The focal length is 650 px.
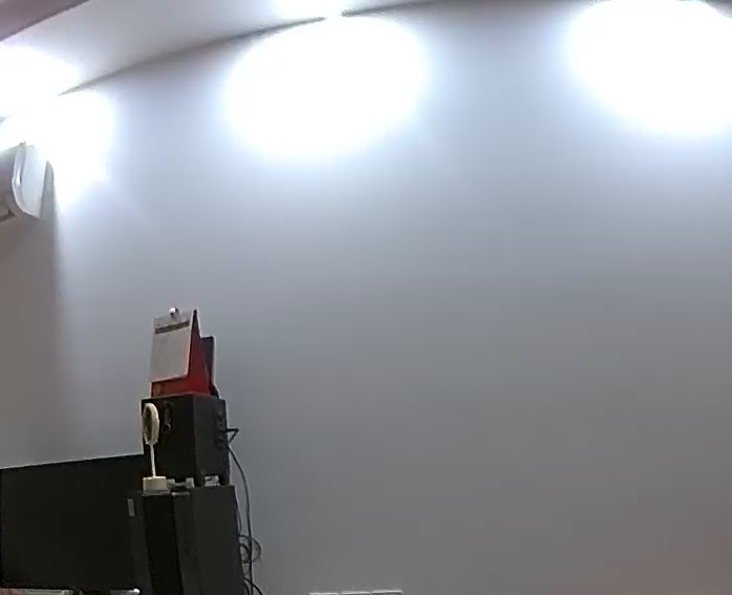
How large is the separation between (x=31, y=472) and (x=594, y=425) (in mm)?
1563

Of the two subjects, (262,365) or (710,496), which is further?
(262,365)

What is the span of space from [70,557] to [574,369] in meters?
1.45

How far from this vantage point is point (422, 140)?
184.6 centimetres

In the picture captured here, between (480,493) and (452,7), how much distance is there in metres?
1.52

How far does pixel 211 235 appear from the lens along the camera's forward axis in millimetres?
1892

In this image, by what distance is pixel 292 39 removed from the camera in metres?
2.05

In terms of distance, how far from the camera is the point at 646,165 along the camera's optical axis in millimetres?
1709

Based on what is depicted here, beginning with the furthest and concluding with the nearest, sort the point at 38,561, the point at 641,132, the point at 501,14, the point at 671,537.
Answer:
the point at 501,14 > the point at 641,132 > the point at 38,561 > the point at 671,537

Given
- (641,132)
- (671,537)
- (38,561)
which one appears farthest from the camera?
(641,132)

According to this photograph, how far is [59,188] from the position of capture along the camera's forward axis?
2093 mm

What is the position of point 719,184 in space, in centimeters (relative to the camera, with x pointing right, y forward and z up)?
(99.4, 165.8, 37.8)

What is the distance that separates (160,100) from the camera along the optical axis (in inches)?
82.32

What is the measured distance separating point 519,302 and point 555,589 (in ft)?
2.45

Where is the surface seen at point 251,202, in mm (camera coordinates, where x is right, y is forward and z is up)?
(-339, 1895, 291)

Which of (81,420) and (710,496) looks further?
(81,420)

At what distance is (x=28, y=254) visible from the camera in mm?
2047

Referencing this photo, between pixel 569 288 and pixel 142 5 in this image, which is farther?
pixel 142 5

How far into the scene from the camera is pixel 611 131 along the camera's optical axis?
5.756 feet

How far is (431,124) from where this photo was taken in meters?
1.86

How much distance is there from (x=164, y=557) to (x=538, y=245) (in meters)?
1.22

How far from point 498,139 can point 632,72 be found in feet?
1.62

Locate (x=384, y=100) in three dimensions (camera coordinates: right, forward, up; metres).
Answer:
(0.044, 1.909, 0.605)
